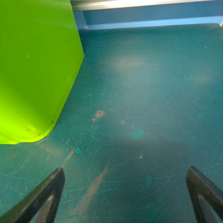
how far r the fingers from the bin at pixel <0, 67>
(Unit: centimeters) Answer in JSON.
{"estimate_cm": 12.7}
